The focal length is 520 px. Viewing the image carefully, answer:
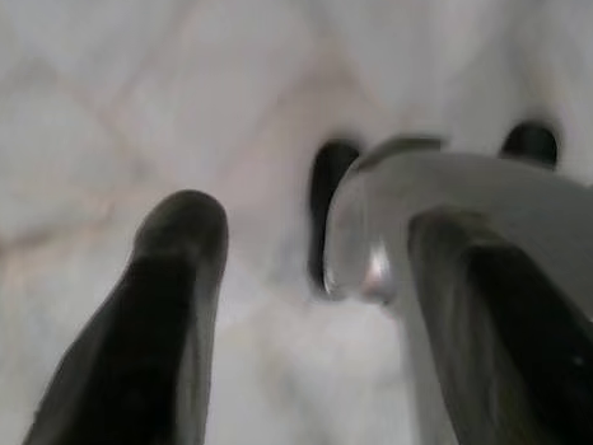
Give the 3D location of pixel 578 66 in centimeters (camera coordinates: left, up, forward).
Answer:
(-32.8, 18.2, 59.8)

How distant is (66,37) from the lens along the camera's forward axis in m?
0.566

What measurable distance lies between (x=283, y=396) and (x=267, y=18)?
0.485 meters

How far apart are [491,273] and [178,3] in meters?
0.573

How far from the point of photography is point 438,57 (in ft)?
1.938

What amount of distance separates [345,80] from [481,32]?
0.164m

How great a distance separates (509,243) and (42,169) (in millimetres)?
631

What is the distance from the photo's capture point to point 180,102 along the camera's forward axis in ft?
1.945

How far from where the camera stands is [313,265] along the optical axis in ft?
2.144

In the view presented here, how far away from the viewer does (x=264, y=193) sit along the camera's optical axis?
62.5 cm

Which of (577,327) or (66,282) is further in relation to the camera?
(66,282)

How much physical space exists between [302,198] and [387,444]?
0.384 meters

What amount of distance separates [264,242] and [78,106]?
0.274m

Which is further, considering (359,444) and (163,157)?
(359,444)

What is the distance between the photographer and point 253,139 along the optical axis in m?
0.607

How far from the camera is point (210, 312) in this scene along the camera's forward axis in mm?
86

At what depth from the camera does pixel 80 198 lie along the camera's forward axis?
2.041 feet

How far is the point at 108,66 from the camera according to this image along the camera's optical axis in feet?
1.895

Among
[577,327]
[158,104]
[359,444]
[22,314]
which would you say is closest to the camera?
[577,327]

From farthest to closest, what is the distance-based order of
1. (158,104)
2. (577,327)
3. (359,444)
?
1. (359,444)
2. (158,104)
3. (577,327)

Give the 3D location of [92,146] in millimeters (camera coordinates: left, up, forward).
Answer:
(245, 91, 605)

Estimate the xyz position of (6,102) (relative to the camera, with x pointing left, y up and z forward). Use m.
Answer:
(0.339, 0.141, 0.583)

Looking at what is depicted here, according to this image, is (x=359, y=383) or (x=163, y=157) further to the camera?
(x=359, y=383)
